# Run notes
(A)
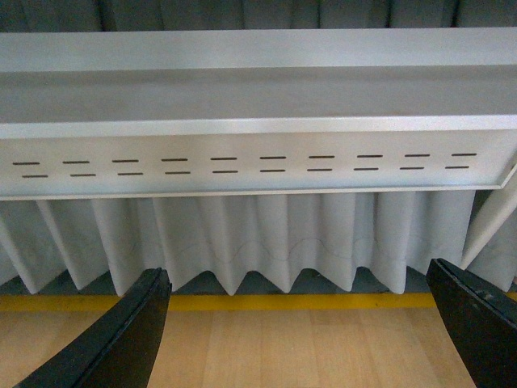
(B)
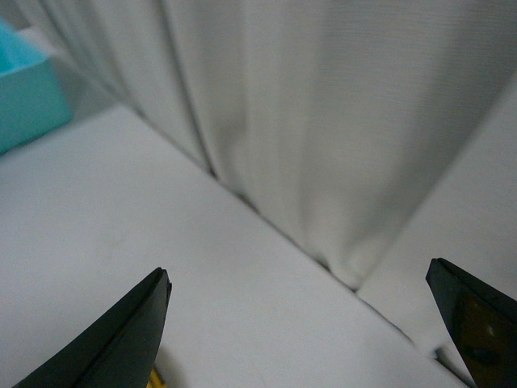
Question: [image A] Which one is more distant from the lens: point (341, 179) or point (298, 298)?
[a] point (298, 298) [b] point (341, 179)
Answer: [a] point (298, 298)

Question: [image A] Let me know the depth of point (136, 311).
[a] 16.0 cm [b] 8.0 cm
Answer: [b] 8.0 cm

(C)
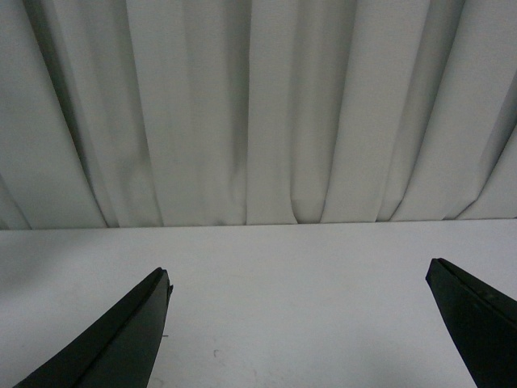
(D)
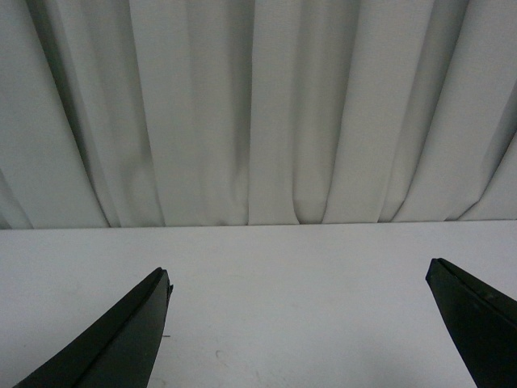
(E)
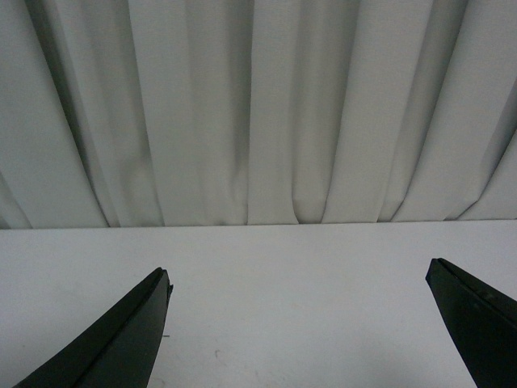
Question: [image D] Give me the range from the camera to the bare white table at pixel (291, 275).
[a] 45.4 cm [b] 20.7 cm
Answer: [a] 45.4 cm

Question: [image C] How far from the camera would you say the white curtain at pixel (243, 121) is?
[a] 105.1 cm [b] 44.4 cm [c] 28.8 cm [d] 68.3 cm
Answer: [b] 44.4 cm

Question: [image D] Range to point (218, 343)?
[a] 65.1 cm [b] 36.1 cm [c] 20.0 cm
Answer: [b] 36.1 cm

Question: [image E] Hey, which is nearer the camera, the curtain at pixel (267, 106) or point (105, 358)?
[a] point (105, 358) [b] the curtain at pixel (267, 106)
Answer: [a] point (105, 358)

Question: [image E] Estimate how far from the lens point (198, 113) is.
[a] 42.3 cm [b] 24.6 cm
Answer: [a] 42.3 cm

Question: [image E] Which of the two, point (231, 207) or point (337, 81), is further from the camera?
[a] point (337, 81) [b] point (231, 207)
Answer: [b] point (231, 207)

